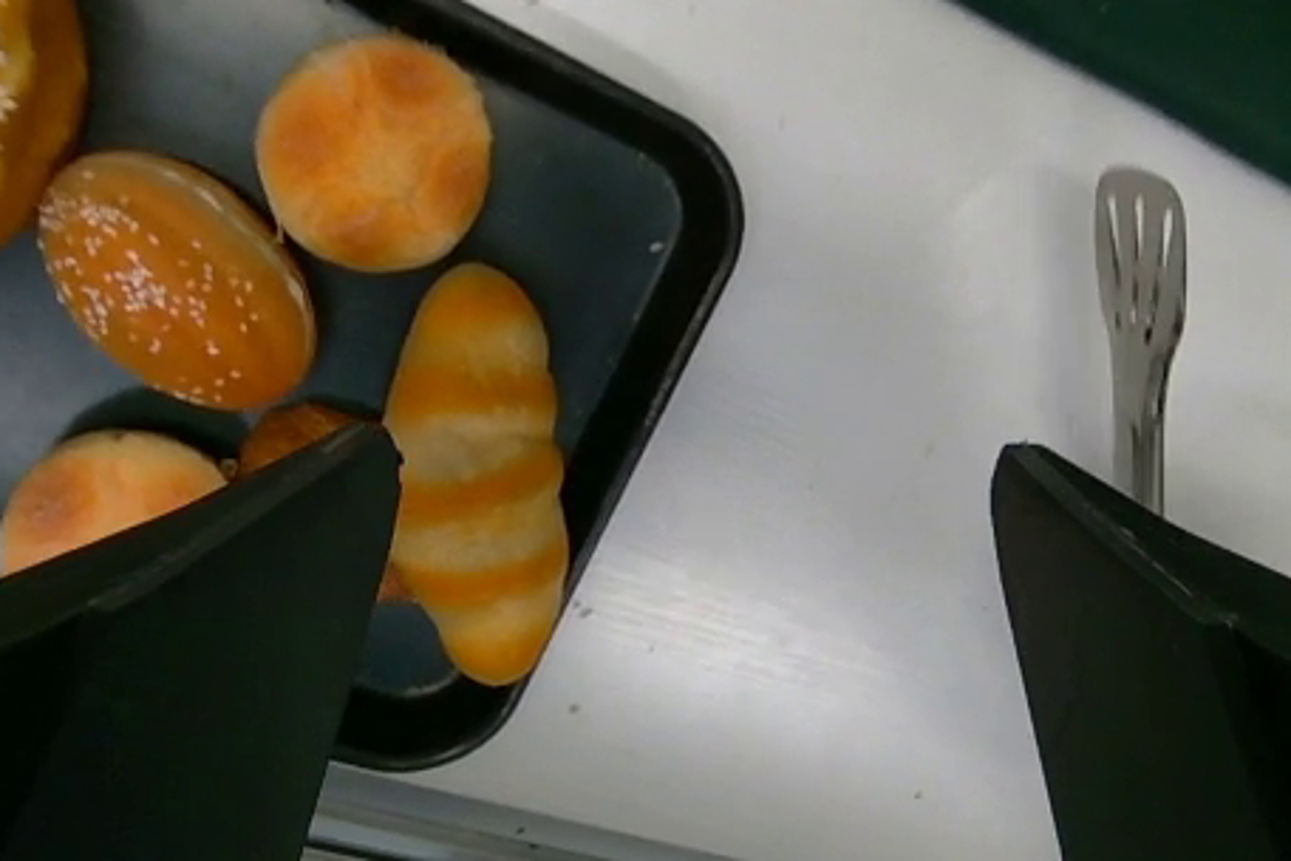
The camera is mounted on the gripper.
(1) If the bun were pushed directly toward the centre of the photo, which way would it move in the image, right or left?
Solution: right
(2) If the bun were dragged vertically to the bottom of the photo, would the bottom-right quarter contain it?
Solution: no
